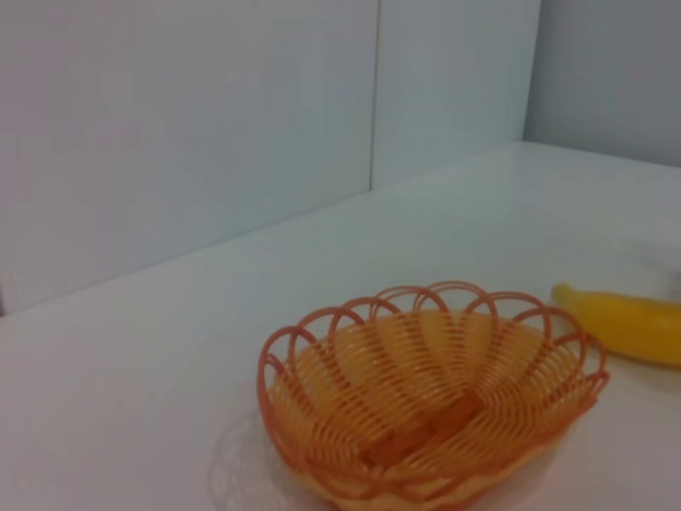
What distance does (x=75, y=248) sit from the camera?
1.414ft

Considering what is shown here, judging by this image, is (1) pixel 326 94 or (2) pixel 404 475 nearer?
(2) pixel 404 475

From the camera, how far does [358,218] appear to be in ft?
1.959

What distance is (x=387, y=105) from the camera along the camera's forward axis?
2.154 ft

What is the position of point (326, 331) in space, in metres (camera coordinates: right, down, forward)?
(-0.005, 0.045, 0.402)

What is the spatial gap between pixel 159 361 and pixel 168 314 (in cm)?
5.6

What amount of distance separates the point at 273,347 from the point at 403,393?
0.304ft

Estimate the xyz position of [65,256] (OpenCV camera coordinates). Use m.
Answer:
(-0.175, -0.002, 0.428)

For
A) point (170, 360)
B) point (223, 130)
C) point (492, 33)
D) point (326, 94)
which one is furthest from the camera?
point (492, 33)

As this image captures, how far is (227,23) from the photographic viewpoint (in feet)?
1.553

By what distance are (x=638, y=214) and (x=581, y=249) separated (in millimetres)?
126

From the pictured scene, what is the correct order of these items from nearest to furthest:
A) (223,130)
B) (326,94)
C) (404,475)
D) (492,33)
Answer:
(404,475) → (223,130) → (326,94) → (492,33)

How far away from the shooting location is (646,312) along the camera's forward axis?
383mm

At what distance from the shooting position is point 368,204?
0.634 metres

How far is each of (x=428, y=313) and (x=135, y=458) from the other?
0.162 m

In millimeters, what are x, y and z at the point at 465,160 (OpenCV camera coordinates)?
(165, -123, 811)

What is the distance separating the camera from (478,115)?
811mm

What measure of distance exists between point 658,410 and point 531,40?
0.652 m

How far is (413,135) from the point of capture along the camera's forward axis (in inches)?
27.94

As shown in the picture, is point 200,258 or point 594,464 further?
point 200,258

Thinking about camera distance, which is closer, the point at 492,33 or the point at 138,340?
the point at 138,340

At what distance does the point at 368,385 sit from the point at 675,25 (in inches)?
27.79

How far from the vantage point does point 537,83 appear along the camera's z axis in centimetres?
91.1
